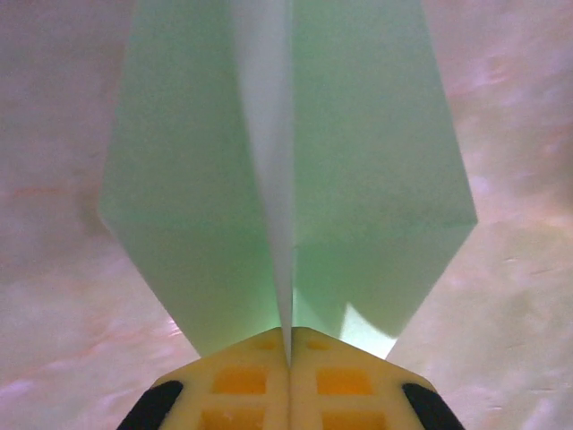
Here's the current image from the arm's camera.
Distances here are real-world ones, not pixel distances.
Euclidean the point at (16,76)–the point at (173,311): 8.7 cm
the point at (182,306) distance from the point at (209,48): 8.7 cm
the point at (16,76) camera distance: 9.7 cm
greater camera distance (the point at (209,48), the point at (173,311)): the point at (173,311)
